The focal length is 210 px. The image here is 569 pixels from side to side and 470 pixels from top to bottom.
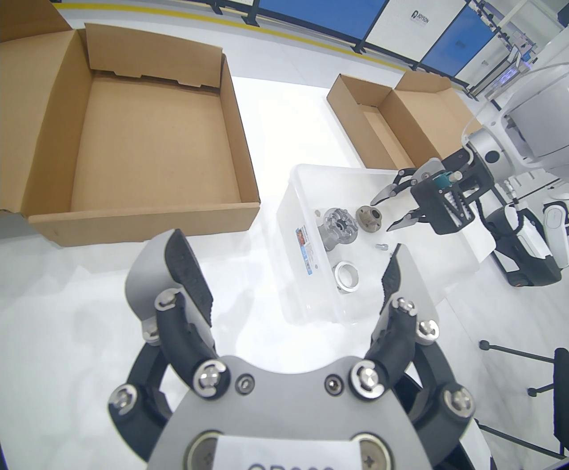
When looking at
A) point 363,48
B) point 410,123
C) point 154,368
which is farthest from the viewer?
point 363,48

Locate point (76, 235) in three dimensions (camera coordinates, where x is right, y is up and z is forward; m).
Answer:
(-0.209, 0.001, 0.210)

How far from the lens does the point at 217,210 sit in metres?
0.233

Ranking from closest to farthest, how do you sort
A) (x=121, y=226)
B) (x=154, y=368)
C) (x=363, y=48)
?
(x=154, y=368), (x=121, y=226), (x=363, y=48)

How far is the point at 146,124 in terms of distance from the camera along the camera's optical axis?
12.57 inches

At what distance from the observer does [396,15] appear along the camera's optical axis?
179.7 centimetres

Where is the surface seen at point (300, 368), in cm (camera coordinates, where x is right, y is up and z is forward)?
(2.8, -16.7, 26.5)

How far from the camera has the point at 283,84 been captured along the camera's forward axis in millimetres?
491

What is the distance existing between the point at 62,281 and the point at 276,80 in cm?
152.3

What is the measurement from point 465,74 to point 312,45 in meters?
2.644

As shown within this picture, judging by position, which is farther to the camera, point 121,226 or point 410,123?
point 410,123

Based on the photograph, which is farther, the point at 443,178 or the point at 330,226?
the point at 330,226

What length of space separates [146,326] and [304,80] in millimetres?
1744

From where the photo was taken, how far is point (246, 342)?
10.05 inches

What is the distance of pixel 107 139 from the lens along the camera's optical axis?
0.289 meters

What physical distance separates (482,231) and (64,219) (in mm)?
851

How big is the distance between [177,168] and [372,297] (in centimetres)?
36.9

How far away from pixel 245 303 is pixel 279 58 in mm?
1754

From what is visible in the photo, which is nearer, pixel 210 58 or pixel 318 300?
pixel 318 300

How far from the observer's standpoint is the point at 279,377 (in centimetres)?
6.2

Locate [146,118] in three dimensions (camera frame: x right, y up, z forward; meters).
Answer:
(-0.208, 0.187, 0.324)

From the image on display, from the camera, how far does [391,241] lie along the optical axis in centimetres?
41.5

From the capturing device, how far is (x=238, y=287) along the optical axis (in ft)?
0.909
